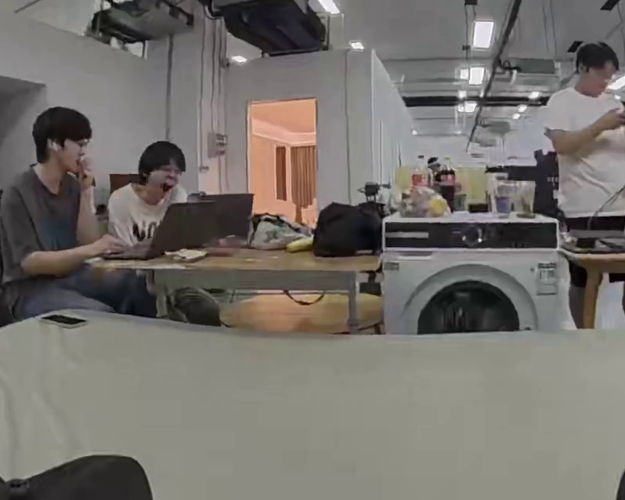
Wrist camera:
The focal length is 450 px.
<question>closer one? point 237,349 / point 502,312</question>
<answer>Point 237,349</answer>
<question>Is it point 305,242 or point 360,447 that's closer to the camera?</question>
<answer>Point 360,447</answer>
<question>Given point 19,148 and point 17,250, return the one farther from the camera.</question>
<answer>Point 19,148</answer>
